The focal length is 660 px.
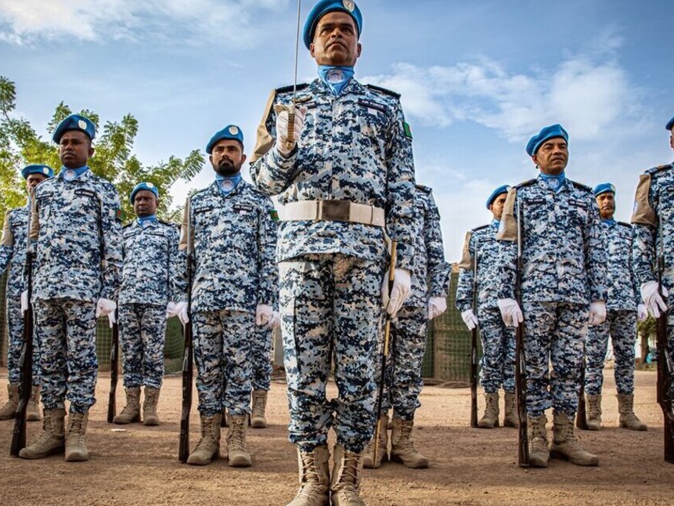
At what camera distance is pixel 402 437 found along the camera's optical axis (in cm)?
519

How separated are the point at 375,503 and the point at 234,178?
277 cm

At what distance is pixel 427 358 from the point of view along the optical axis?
15784mm

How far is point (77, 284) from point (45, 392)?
0.89 m

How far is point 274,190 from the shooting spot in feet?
11.6

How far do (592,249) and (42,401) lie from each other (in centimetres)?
445

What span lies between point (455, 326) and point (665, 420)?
9933 millimetres

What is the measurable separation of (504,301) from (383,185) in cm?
204

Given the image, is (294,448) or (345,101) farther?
(294,448)

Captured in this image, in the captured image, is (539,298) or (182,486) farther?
(539,298)

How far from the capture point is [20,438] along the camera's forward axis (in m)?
4.93

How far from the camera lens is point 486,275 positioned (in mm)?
8027

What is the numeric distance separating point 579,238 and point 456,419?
12.9 ft

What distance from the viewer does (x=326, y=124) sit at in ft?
11.7

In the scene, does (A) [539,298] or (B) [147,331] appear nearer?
(A) [539,298]

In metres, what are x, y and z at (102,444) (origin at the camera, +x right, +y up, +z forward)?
(-2.07, -1.69, 5.73)

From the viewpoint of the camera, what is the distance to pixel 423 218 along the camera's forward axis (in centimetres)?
639

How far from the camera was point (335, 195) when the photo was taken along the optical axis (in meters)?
3.47

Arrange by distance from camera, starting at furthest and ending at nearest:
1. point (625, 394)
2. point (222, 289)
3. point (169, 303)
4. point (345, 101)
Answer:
point (625, 394) > point (169, 303) > point (222, 289) > point (345, 101)

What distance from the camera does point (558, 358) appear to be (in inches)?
205

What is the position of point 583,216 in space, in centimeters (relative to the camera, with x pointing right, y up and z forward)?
(193, 29, 539)

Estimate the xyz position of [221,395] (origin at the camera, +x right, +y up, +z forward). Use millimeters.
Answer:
(-899, -1101, 5108)

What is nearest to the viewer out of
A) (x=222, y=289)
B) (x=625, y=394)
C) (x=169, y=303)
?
(x=222, y=289)
